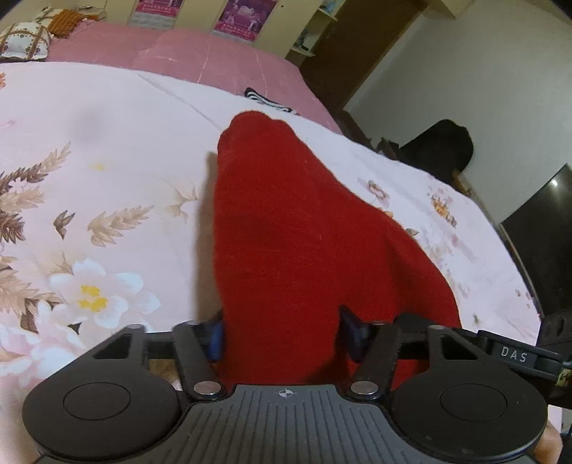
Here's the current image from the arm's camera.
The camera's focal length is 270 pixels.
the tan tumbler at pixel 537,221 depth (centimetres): no tan tumbler in view
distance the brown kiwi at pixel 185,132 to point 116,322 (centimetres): not in this picture
